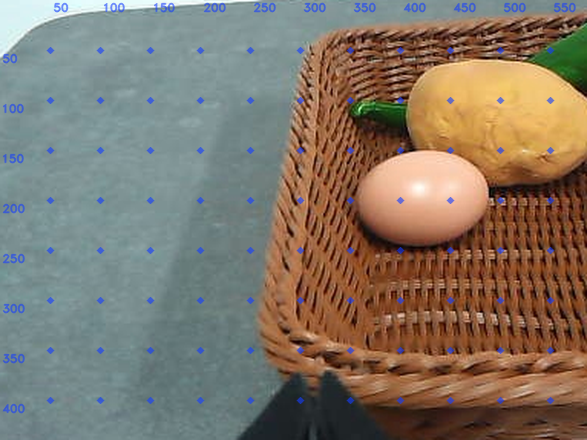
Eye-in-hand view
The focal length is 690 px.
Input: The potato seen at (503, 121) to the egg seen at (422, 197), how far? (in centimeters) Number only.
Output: 5.9
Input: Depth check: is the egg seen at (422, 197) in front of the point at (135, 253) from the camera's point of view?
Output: Yes
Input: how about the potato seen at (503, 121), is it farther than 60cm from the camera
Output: No
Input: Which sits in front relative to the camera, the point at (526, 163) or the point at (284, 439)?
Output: point at (284, 439)
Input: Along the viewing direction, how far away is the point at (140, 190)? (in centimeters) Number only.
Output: 40.7
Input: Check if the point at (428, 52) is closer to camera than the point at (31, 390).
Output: No
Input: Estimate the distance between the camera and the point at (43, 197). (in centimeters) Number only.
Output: 41.0
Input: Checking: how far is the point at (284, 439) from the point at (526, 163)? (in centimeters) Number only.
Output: 26.1
